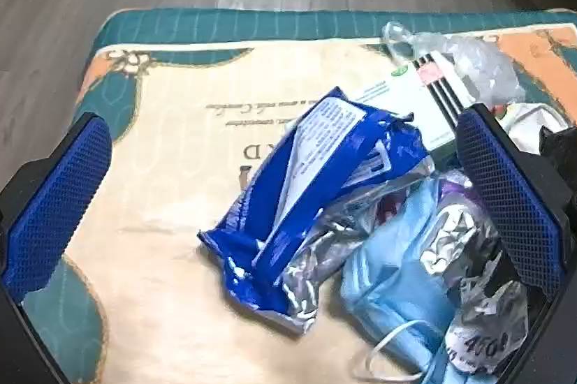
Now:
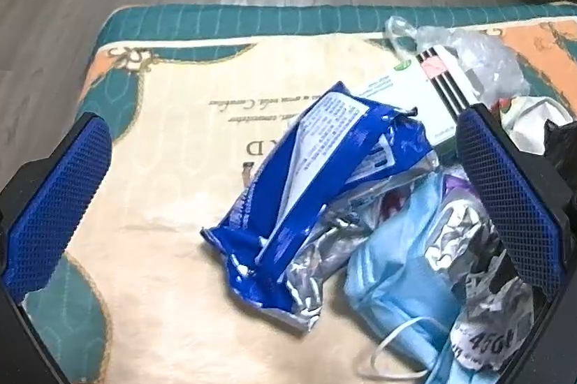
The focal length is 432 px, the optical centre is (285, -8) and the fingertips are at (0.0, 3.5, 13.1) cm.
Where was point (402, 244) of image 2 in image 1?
[397, 247]
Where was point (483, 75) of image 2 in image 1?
[478, 81]
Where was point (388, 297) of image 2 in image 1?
[383, 300]
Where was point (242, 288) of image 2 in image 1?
[239, 290]
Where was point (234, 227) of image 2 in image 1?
[231, 230]
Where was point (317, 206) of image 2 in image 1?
[314, 210]
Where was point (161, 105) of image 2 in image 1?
[159, 107]
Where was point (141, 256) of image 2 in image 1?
[139, 257]
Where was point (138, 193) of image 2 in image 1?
[136, 194]
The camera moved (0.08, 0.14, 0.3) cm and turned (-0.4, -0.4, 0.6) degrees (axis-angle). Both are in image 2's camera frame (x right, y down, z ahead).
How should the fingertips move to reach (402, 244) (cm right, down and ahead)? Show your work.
Same point in image 1: (397, 247)
Lens distortion: too large to triangulate
Depth by eye: about 19.6 cm
Right of the camera: about 6.2 cm
Down from the camera: about 13.5 cm
From the fingertips = (right, down, depth) - fingertips = (6.2, 13.5, 19.6) - (0.0, 3.5, 13.1) = (6.2, 10.0, 6.5) cm
Is that point where the fingertips would close? no
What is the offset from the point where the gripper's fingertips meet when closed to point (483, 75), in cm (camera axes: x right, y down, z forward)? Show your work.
Same point in image 1: (478, 81)
Lens distortion: too large to triangulate
Depth by eye: about 28.4 cm
Right of the camera: about 14.2 cm
Down from the camera: about 6.0 cm
From the fingertips = (right, down, depth) - fingertips = (14.2, 6.0, 28.4) - (0.0, 3.5, 13.1) = (14.2, 2.5, 15.3) cm
Is that point where the fingertips would close? no
